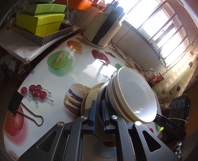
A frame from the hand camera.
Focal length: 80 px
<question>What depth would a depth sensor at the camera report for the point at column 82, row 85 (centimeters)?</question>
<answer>Estimated at 19.7 centimetres.</answer>
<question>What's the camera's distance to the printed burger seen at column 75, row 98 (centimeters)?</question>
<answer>Looks like 17.0 centimetres.</answer>
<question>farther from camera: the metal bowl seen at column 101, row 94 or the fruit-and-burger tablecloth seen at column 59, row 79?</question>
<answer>The fruit-and-burger tablecloth sits farther back.</answer>
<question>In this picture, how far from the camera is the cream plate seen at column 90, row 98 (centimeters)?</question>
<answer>15.1 centimetres.</answer>
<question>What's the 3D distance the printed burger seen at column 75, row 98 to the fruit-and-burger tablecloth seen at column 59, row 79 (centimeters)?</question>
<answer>Around 6.1 centimetres, point to point.</answer>
